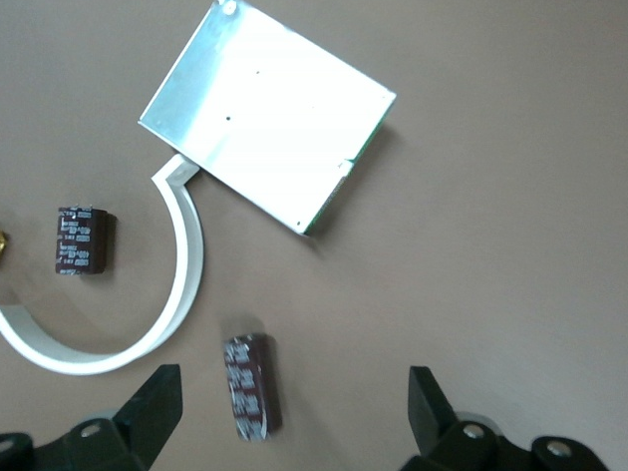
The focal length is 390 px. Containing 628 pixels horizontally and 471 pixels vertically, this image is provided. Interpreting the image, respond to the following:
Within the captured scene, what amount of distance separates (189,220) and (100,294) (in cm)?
9.5

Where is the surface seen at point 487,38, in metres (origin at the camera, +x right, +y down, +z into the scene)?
(0.115, -0.131, 0.254)

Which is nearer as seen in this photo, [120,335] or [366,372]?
[366,372]

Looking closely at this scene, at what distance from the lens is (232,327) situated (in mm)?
272

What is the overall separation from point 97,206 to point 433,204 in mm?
244

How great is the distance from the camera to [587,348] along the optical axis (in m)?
0.24

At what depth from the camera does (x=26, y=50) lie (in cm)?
30.4

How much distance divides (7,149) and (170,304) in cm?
19.1

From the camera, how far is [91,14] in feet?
0.97

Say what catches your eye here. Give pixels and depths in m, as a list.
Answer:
- electrolytic capacitor [250,384]: 0.244 m

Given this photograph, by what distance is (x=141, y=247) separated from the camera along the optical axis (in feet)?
0.93

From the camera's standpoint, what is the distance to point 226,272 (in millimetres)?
274

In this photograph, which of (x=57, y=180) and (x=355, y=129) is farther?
(x=57, y=180)

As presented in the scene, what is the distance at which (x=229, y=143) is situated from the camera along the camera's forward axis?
0.24m

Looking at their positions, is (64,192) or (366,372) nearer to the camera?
(366,372)

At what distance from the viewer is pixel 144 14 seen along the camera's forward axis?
0.954 feet

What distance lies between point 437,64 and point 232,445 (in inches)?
11.72

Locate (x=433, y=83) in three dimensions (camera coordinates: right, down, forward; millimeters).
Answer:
(80, -102, 258)
